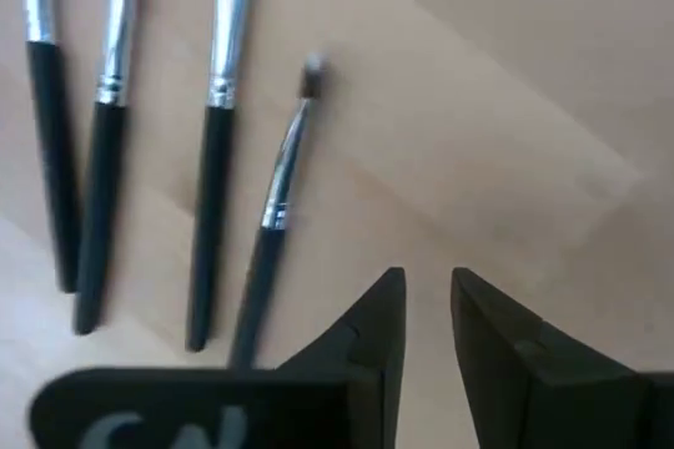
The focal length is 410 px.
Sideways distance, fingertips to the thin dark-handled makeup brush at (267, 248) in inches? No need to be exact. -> 2 inches to the left
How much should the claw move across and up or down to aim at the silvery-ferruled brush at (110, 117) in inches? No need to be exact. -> 4 inches to the left, 2 inches up
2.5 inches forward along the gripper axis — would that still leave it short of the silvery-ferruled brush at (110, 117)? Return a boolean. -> false
